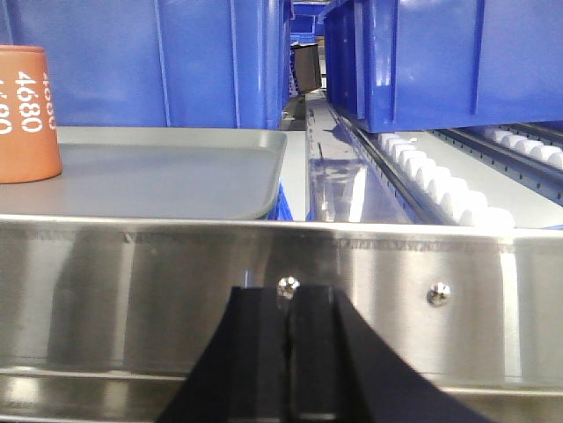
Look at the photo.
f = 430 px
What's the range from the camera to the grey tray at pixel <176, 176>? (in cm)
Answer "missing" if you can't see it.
32 cm.

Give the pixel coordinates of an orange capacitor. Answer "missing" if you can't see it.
<26, 114>

